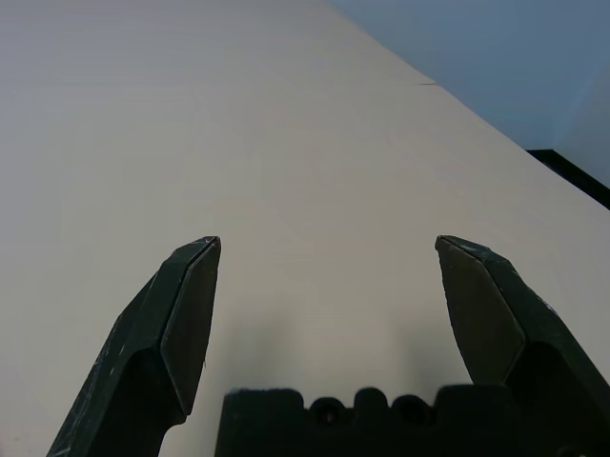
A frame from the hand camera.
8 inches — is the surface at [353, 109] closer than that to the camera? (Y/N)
N.

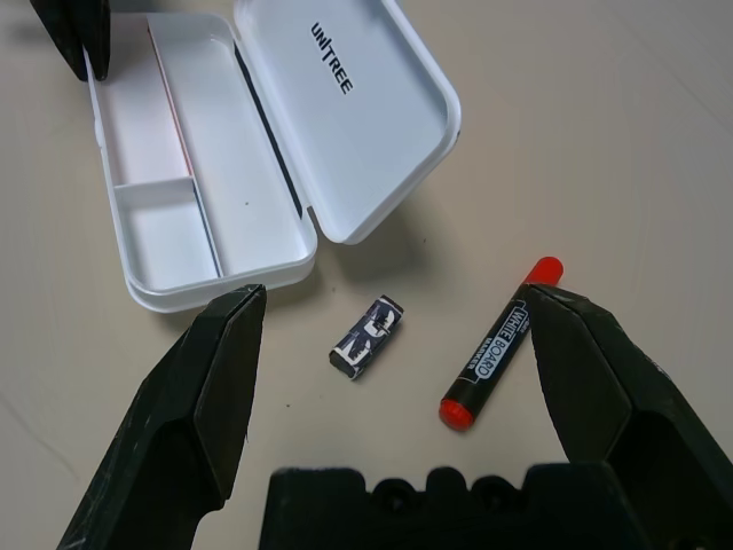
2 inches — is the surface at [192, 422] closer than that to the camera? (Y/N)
N.

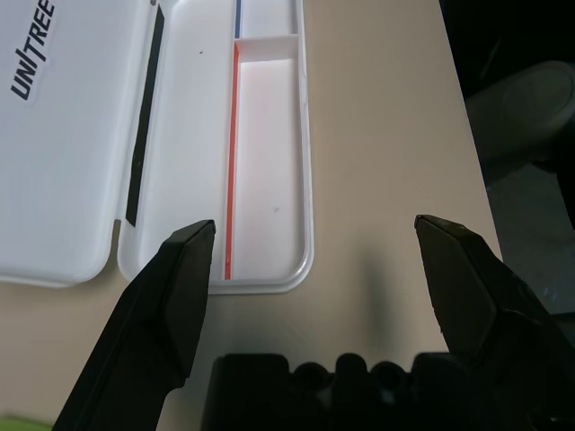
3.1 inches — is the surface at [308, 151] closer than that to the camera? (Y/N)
N.

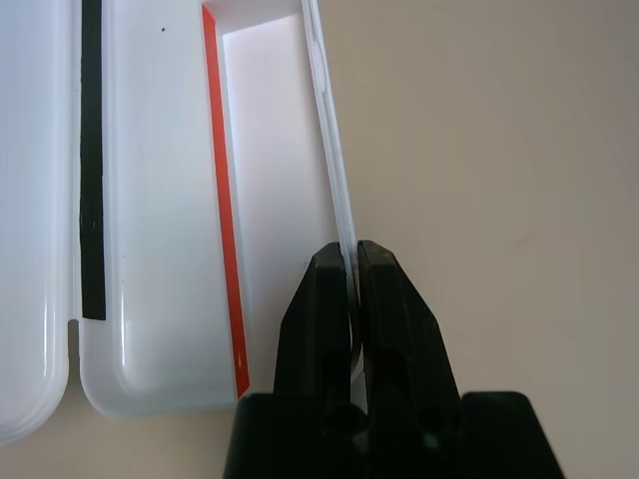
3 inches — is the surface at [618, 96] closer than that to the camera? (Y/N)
N.

